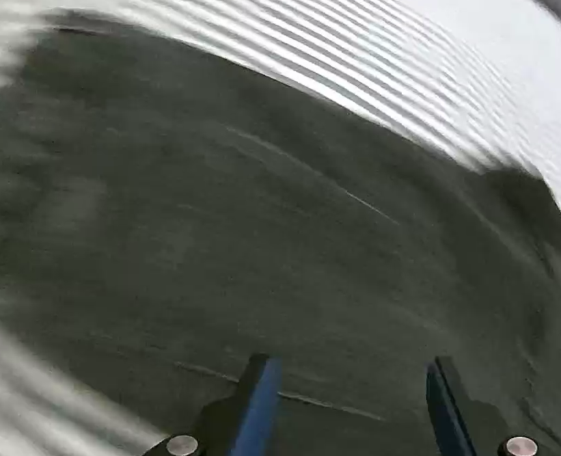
Q: Give me the depth of the point at (413, 373). Use a full sentence.
A: The image puts the point at (413, 373) at a depth of 197 mm.
Q: What's the z-distance of the point at (402, 437) from the camera? Tell me briefly.
A: The point at (402, 437) is at a depth of 178 mm.
Q: Depth to the pants at (245, 217), please. Use a full sentence.
A: Looking through the camera, the pants at (245, 217) are about 202 mm away.
